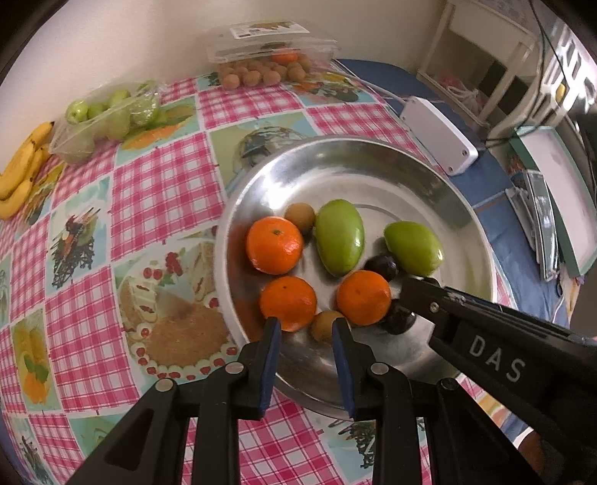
Operator: Depth to the spot at pixel (282,254), please. In m, please.
Robot: 0.151 meters
Operator: Work out how far the small brown fruit at pixel (325,325) is from the steel bowl at pixel (338,145). In m, please.
Robot: 0.155 meters
Operator: Is the camera more than 0.3 meters away from the spot at pixel (377,253)? Return a boolean.
Robot: False
Operator: What's the distance from my viewpoint to the steel bowl at pixel (338,145)? In m, please.
Robot: 0.202 meters
Operator: Give me the range from the camera to the white box at pixel (438,134). In m, please.
Robot: 0.237 meters
Operator: Give me the depth of the spot at pixel (475,251). In m, please.
Robot: 0.175 meters
Operator: How far back from the lens is the spot at pixel (247,125)? In m, please.
Robot: 0.242 meters
